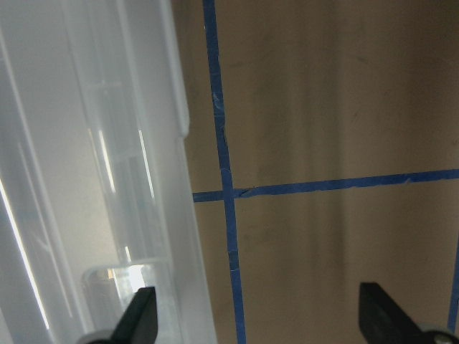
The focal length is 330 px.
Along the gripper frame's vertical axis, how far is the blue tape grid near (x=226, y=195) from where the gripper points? 0.6 in up
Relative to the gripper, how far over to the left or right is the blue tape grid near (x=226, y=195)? 0.6 in left
